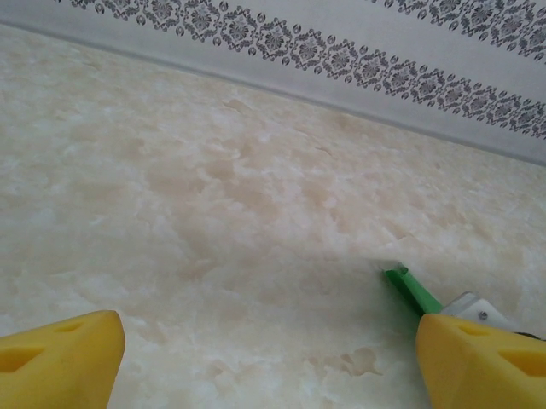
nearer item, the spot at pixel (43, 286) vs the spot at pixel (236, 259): The spot at pixel (43, 286)
